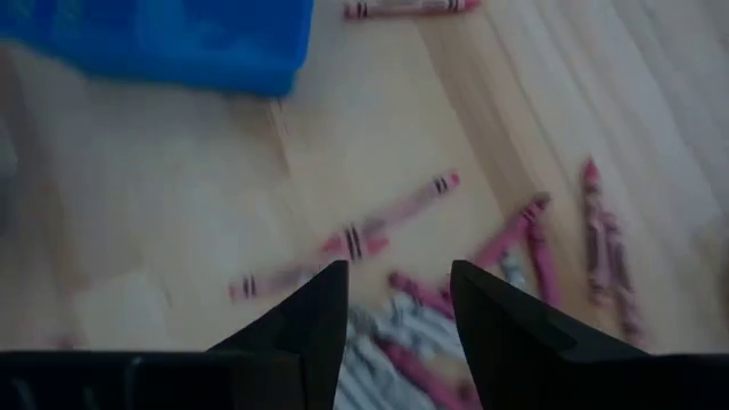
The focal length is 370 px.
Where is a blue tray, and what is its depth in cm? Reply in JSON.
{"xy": [229, 44], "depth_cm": 17.1}
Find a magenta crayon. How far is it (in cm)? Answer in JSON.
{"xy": [598, 275], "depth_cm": 22.2}
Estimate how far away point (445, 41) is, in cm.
24.4
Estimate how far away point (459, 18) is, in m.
0.248
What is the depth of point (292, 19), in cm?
17.4
